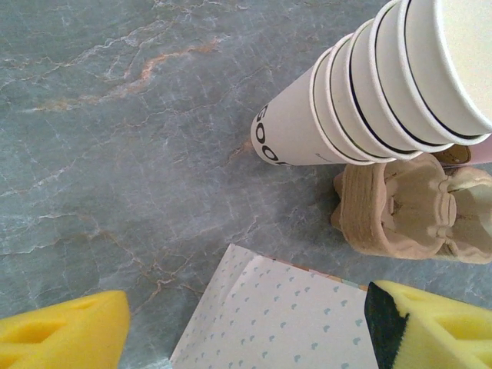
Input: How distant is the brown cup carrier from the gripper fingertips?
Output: 0.287 m
